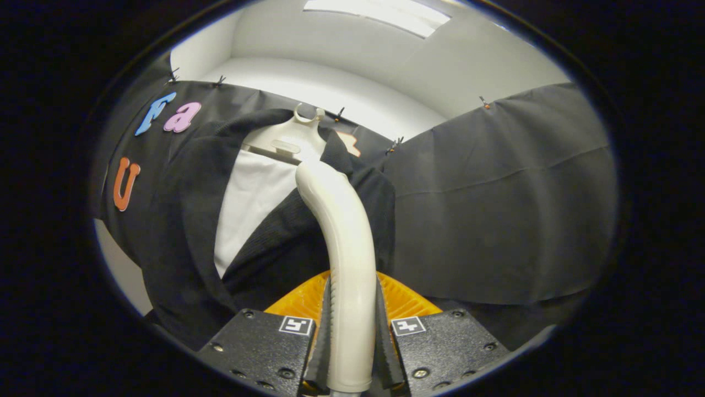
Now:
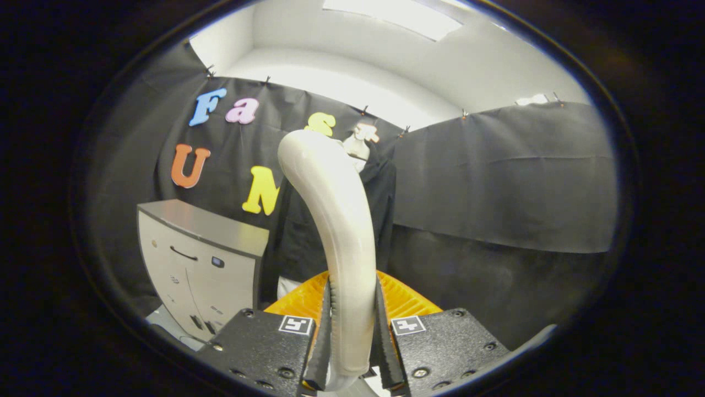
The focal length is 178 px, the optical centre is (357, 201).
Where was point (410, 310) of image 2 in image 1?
on the gripper
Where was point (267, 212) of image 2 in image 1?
hidden
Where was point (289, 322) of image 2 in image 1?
on the gripper
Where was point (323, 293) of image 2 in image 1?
on the gripper
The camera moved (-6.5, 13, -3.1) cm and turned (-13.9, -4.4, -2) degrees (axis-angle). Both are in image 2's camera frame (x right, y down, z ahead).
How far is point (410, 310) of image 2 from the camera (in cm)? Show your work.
In image 1: it moves with the camera, so can't triangulate
Estimated depth ≈ 7.5 cm
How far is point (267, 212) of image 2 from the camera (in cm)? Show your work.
In image 1: hidden, so can't triangulate
Estimated depth ≈ 62.6 cm
